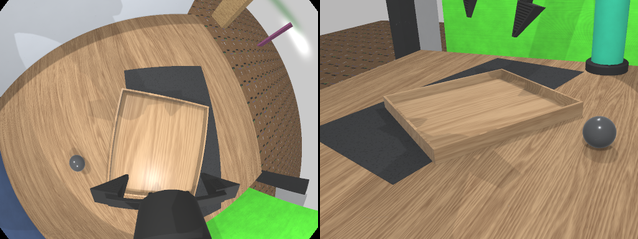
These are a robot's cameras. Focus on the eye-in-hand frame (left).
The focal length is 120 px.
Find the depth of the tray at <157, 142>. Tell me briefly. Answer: About 29.6 cm.
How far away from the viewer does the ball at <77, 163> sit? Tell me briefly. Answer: It's roughly 22.0 cm from the lens.
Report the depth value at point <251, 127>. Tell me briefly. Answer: The depth is 37.3 cm.
